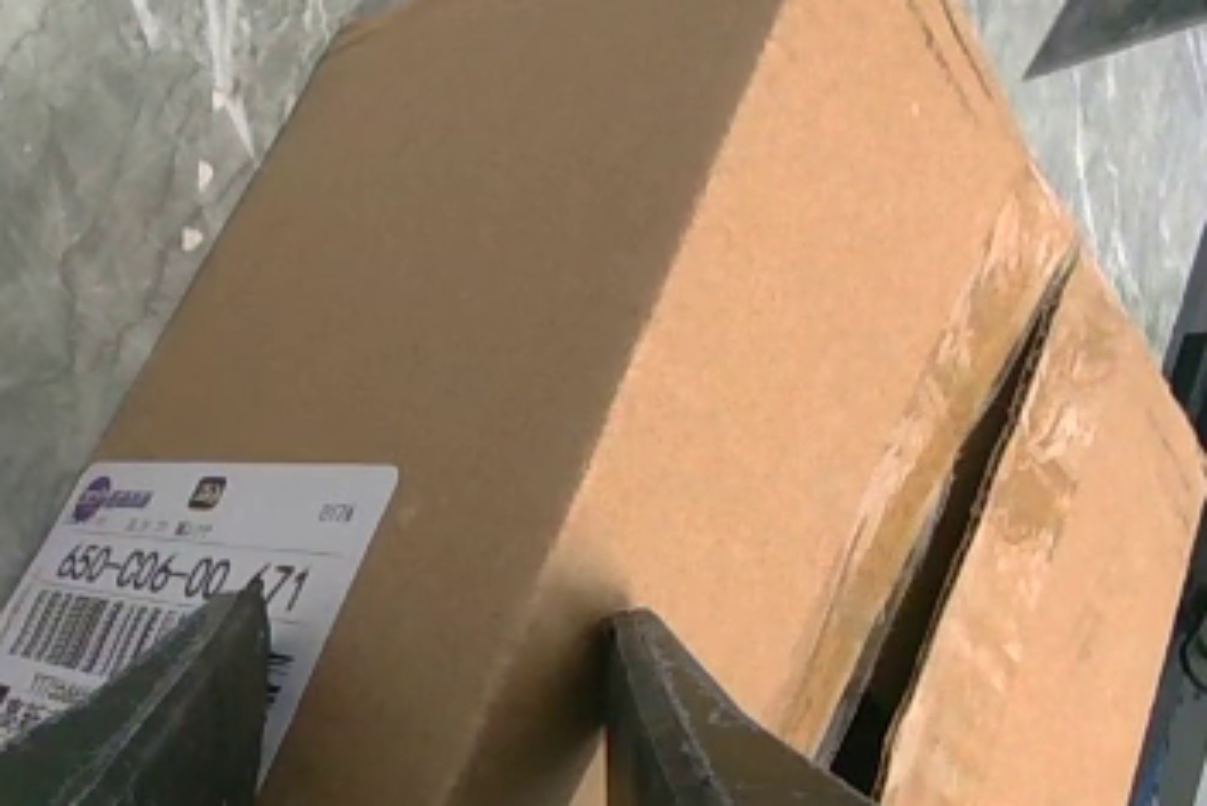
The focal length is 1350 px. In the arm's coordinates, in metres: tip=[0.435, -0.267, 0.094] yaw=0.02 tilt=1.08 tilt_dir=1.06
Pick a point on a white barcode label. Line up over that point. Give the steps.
White barcode label: at (156, 536)
Where the gripper would land: (429, 634)
Error right in the picture ~ -0.004 m
Error up in the picture ~ 0.008 m
Picture right, in the arm's axes = (cos(yaw), sin(yaw)) = (cos(0.02), sin(0.02)) = (1.000, 0.020)
Picture up, in the arm's axes = (-sin(yaw), cos(yaw)) = (-0.020, 1.000)
Move = error right * picture right + error up * picture up = -0.004 * (1.000, 0.020) + 0.008 * (-0.020, 1.000) = (-0.004, 0.008) m
New position = tip + move = (0.435, -0.267) + (-0.004, 0.008) = (0.431, -0.259) m
Length of the move = sqrt((-0.004)**2 + 0.008**2) = 0.009 m
Lined up before moving (within 0.02 m)? 0.009 < 0.02, so yes
